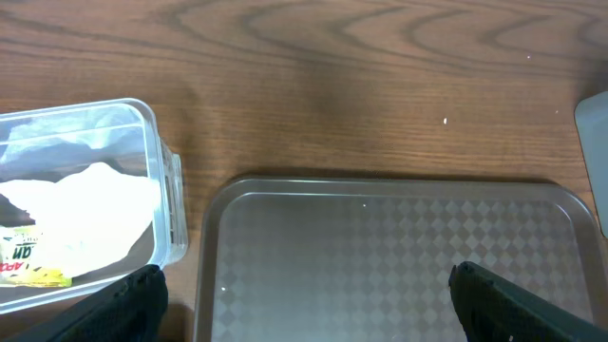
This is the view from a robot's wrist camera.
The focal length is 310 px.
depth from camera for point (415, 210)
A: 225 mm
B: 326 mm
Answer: B
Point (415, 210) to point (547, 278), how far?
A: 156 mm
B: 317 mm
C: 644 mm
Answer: A
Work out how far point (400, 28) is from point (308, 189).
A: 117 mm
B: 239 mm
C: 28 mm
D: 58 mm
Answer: B
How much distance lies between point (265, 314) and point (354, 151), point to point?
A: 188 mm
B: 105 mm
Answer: A
